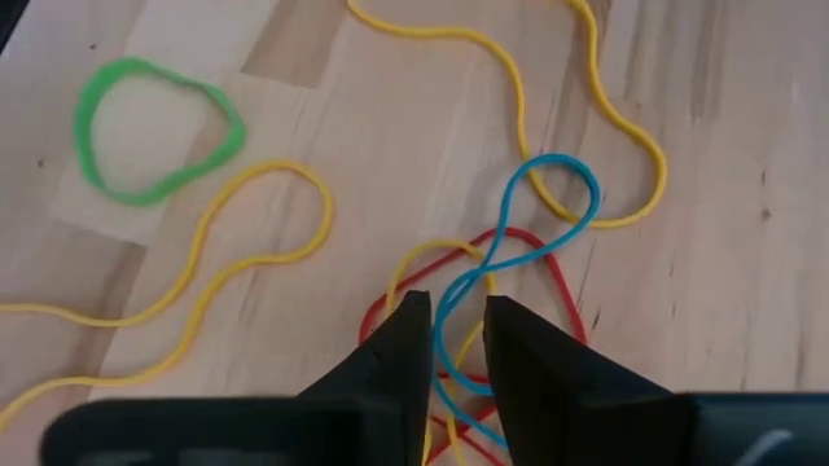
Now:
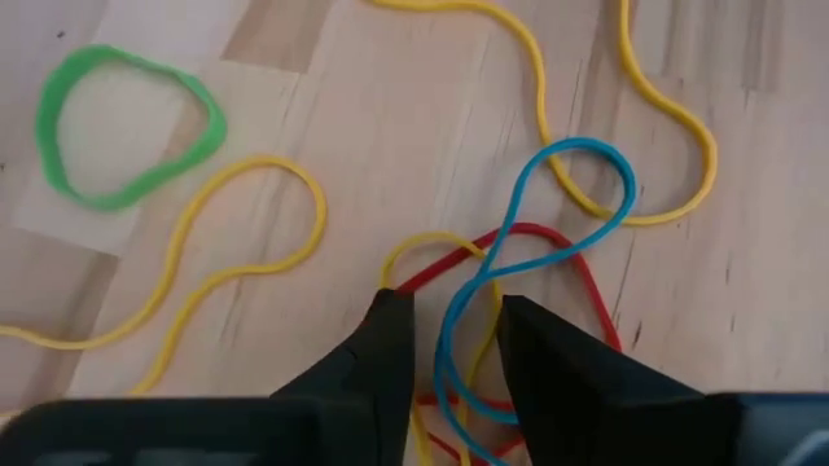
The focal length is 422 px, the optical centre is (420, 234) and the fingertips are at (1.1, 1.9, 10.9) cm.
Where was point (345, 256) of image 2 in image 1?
[350, 250]
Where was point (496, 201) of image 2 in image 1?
[484, 207]
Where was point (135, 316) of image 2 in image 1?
[162, 298]
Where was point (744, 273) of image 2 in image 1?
[685, 271]
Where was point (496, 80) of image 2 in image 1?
[483, 102]
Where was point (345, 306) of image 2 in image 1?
[348, 292]
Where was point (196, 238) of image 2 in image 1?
[217, 232]
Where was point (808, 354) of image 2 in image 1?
[732, 337]
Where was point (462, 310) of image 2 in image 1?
[453, 300]
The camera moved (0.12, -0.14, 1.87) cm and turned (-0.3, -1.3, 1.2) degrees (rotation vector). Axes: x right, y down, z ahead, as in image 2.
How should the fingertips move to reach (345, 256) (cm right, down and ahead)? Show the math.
Match in image 1: (350, 250)
Lens distortion: small
With the camera's turn undone = (350, 250) rotated by (0.3, 1.3, -1.2) degrees = (360, 249)
Shift in x = 360 - 345 = 15 px
Pixels from centre = 360 - 420 = -60 px
Depth = (focal length · move right - pixels from centre · move ahead) / shift = (422 · 0.12 - (-60) · 1.87) / 15 = (50.64 - (-112.2)) / 15 = 162.84 / 15 = 10.9 cm
Right of the camera = (x - centre x) · depth / focal length = (345 - 420) · 10.9 / 422 = -1.9 cm
Down from the camera = (y - centre y) · depth / focal length = (256 - 234) · 10.9 / 422 = 0.6 cm
From the fingertips = (right, down, depth) - fingertips = (-1.9, 0.6, 10.9) - (1.1, 1.9, 10.9) = (-3.0, -1.3, 0.0) cm
Is that point where the fingertips would close? maybe
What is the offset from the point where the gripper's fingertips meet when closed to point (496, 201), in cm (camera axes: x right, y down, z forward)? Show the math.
Match in image 1: (484, 207)
Lens distortion: small
With the camera's turn undone = (484, 207) rotated by (0.3, 1.3, -1.2) degrees = (493, 203)
Shift in x = 493 - 496 = -3 px, too small to triangulate
Estimated depth ≈ 11.5 cm
Right of the camera = (x - centre x) · depth / focal length = (496 - 420) · 11.5 / 422 = 2.1 cm
Down from the camera = (y - centre y) · depth / focal length = (201 - 234) · 11.5 / 422 = -0.9 cm
From the fingertips = (right, down, depth) - fingertips = (2.1, -0.9, 11.5) - (1.1, 1.9, 10.9) = (1.0, -2.8, 0.6) cm
Is that point where the fingertips would close? no
